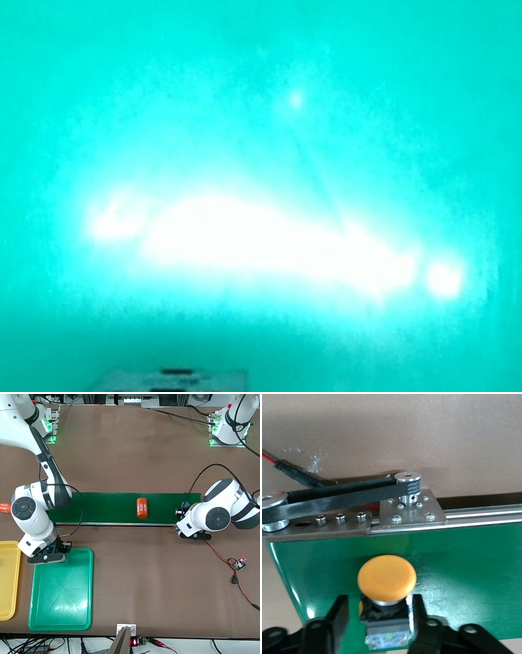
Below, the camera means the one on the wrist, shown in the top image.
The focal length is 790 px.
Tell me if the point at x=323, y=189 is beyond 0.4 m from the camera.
no
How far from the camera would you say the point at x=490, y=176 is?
around 24.3 cm
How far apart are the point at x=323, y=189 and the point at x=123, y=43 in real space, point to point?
around 7.6 cm
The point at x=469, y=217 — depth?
around 24.1 cm
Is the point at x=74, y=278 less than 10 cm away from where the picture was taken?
no
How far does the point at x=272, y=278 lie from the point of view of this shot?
around 23.7 cm
